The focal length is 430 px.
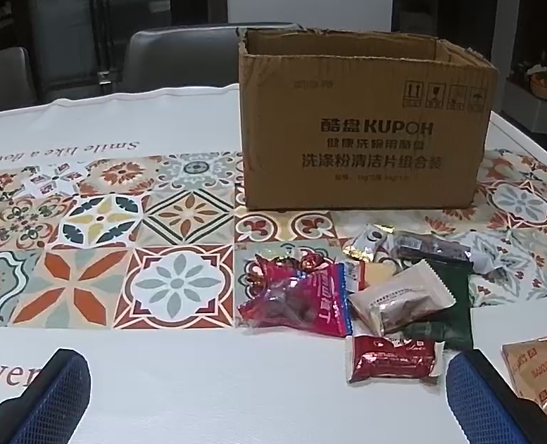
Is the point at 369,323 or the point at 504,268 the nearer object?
the point at 369,323

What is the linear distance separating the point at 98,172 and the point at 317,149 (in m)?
0.280

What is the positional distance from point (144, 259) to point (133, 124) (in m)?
0.341

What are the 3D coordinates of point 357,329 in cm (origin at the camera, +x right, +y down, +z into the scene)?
(5.9, 7.5, 29.3)

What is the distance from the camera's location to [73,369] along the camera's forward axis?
0.094 metres

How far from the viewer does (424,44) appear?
0.457m

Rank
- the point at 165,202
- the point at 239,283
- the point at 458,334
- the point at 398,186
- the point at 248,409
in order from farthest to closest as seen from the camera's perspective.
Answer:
the point at 165,202 > the point at 398,186 > the point at 239,283 > the point at 458,334 > the point at 248,409

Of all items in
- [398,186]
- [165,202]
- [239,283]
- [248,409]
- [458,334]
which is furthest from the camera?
[165,202]

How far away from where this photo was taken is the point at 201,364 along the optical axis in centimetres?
26.9

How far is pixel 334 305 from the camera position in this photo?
29.3 centimetres

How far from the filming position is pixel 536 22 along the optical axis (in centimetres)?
208.7

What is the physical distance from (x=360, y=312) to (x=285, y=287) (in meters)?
0.054

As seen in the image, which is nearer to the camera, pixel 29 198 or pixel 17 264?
pixel 17 264

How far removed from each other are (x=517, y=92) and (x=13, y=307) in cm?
265.9

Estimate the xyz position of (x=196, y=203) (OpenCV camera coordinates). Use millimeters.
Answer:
(-78, -19, 432)

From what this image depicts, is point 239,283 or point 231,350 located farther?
point 239,283

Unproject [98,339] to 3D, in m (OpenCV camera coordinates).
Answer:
(-0.125, 0.083, 0.283)

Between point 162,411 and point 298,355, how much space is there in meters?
0.095

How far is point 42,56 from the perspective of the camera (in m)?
1.489

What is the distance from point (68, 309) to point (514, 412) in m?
0.314

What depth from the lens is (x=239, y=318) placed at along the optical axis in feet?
0.996

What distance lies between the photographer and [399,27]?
3289 millimetres

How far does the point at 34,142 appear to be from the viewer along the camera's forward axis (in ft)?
1.941
